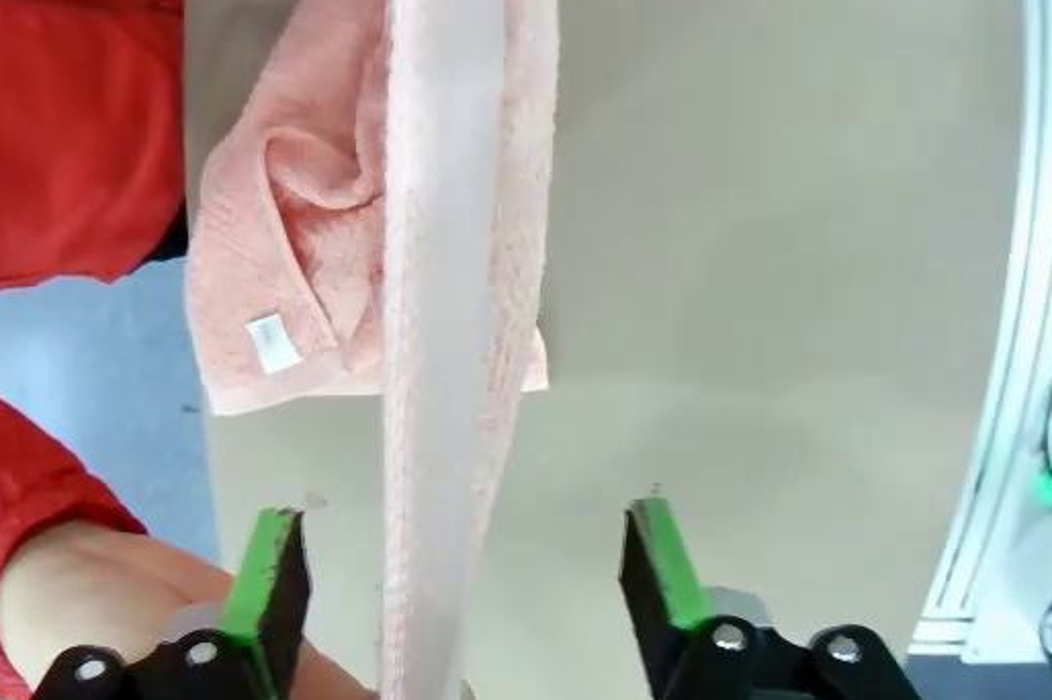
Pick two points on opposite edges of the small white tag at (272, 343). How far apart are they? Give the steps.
True size ≈ 4.3 cm
Opposite edges: (260, 319), (285, 369)
Apparent size = sqrt((285 - 260)^2 + (369 - 319)^2) = 56 px
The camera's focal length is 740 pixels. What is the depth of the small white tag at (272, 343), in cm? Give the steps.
Distance from the camera = focal length * true size / apparent size = 740 * 4.3 / 56 = 56.8 cm
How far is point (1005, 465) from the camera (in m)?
0.56
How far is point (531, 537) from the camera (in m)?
0.55
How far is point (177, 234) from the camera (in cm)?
65.7
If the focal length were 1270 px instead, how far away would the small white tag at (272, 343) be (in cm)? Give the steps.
Distance from the camera = focal length * true size / apparent size = 1270 * 4.3 / 56 = 97.5 cm
